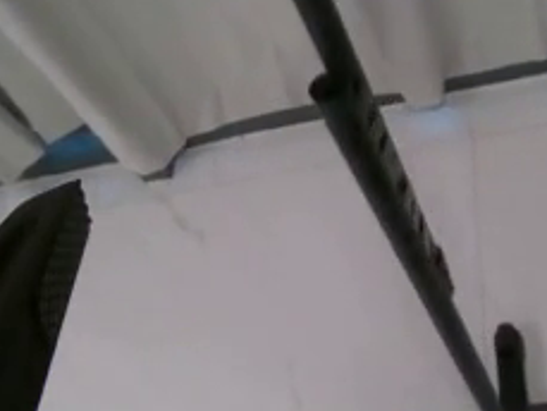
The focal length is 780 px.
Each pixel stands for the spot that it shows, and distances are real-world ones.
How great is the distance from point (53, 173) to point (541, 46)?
1.018 meters

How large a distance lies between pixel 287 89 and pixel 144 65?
270 millimetres

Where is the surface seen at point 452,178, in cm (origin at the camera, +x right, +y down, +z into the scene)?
(30.7, -4.6, 131.5)

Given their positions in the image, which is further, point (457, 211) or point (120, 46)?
point (120, 46)

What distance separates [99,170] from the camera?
5.489 feet

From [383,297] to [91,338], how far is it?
551mm

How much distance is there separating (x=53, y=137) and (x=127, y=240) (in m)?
0.288

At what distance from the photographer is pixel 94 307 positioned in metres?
1.471

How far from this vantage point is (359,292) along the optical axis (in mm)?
1262

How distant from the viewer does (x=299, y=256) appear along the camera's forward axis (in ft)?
4.438

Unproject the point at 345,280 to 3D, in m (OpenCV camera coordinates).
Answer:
(0.121, 0.126, 1.290)

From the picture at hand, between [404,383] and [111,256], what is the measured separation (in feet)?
2.166

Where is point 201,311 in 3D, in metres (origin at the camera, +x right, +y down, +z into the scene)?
(-0.124, 0.187, 1.369)

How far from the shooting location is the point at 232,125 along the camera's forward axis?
1569mm

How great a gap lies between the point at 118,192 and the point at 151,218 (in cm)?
12.6

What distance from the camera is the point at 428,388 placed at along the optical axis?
3.689 feet

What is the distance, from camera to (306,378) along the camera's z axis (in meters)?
1.213

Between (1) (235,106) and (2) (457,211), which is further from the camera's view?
(1) (235,106)

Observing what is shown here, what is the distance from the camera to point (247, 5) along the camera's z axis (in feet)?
4.503

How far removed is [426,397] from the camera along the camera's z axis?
1.117 meters
